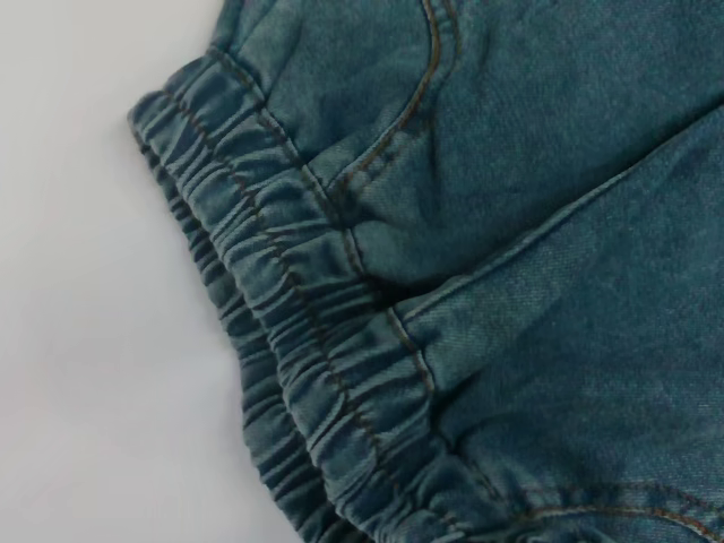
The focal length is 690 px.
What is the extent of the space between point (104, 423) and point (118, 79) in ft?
0.40

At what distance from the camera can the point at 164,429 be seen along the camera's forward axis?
211 millimetres

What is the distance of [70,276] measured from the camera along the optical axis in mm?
223

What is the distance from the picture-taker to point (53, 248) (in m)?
0.23

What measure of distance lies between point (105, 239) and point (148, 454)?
70 mm

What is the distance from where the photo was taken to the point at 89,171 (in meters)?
0.24

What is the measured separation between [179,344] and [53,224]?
0.06m

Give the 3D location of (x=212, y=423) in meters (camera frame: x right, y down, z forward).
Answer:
(-0.043, 0.045, 0.211)

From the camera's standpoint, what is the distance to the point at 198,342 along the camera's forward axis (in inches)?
8.44

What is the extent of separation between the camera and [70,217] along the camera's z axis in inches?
9.04

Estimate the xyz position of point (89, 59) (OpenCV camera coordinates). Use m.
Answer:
(-0.096, -0.079, 0.254)

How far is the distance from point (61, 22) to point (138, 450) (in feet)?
0.52

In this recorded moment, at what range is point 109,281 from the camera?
0.22 m

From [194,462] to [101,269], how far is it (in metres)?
0.07

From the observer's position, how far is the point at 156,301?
0.22 metres

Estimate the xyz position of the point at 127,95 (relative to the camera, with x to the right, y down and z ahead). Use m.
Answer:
(-0.081, -0.064, 0.248)

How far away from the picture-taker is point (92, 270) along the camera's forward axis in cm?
22.2

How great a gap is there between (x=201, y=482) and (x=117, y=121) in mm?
127
